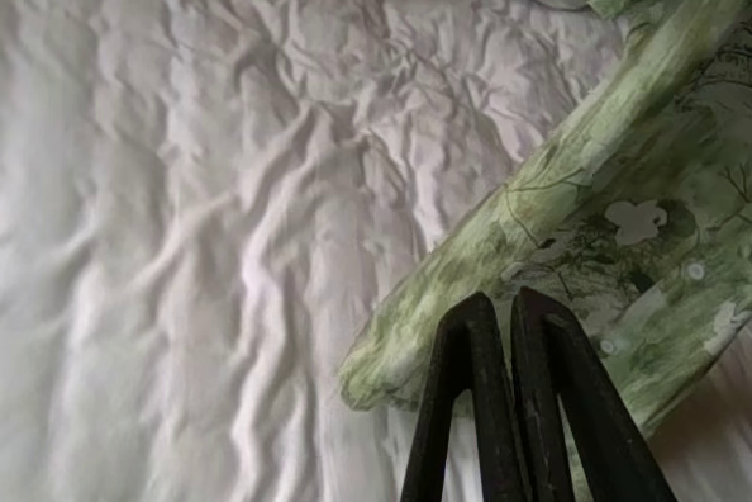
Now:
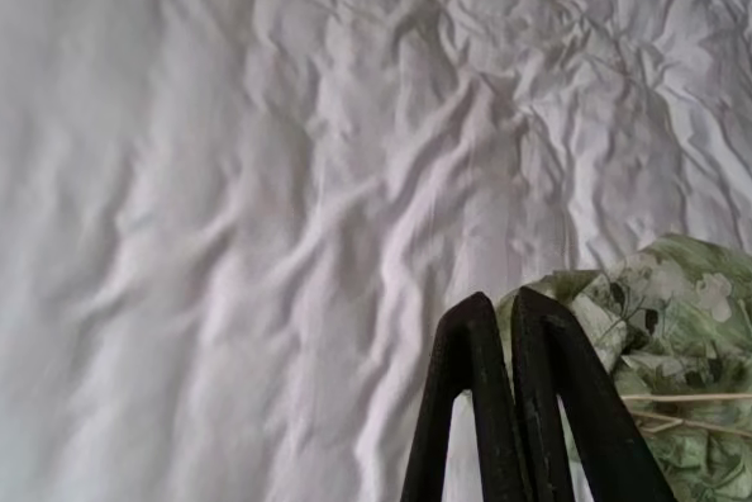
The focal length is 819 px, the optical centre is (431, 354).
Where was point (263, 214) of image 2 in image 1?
[122, 229]
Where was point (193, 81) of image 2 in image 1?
[42, 115]
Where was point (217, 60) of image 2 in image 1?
[64, 96]
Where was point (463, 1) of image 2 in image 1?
[298, 42]
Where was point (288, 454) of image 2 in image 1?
[164, 441]
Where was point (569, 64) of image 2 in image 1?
[400, 91]
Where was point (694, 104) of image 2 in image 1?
[518, 121]
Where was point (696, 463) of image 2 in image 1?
hidden
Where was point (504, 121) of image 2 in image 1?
[345, 140]
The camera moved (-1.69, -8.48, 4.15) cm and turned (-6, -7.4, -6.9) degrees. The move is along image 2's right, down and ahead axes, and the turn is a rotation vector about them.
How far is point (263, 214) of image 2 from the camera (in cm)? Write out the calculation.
Same point in image 1: (122, 229)
Lens distortion: small
Without the rotation = (122, 229) rotated by (6, 7.4, 6.9) degrees = (254, 116)
Parallax in y = 116 - 214 = -98 px
Pixels from centre = 116 - 354 = -238 px
Depth = (focal length * move down - pixels from centre * move ahead) / parallax = (819 * (-8.48) - (-238) * 4.15) / (-98) = (-6945.12 - (-987.7)) / (-98) = -5957.42 / (-98) = 60.8 cm
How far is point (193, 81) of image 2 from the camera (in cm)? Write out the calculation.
Same point in image 1: (42, 115)
Lens distortion: small
Without the rotation = (42, 115) rotated by (6, 7.4, 6.9) degrees = (188, -6)
Parallax in y = -6 - 81 = -87 px
Pixels from centre = -6 - 354 = -360 px
Depth = (focal length * move down - pixels from centre * move ahead) / parallax = (819 * (-8.48) - (-360) * 4.15) / (-87) = (-6945.12 - (-1494)) / (-87) = -5451.12 / (-87) = 62.7 cm
